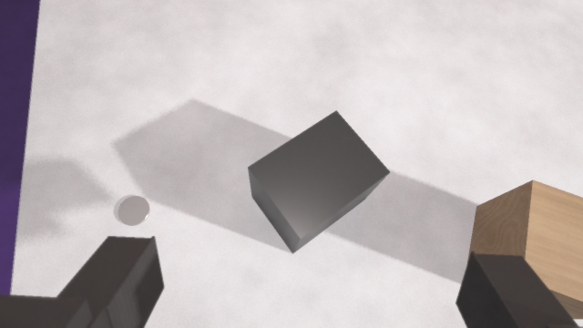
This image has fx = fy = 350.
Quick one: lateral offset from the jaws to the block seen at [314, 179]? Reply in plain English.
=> Should be 0.2 centimeters to the right.
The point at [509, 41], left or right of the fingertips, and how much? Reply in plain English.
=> Approximately 15.8 centimeters to the right.
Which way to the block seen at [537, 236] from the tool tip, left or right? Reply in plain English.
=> Right, judging by the image.
